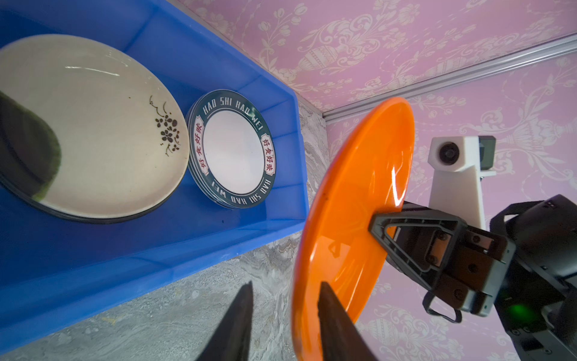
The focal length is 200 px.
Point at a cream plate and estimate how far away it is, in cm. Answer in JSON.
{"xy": [109, 125], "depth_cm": 20.4}
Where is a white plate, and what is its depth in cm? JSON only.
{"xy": [233, 149], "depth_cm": 34.6}
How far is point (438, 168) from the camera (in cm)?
20.4
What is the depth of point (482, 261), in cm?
16.4
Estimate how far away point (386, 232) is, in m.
0.172
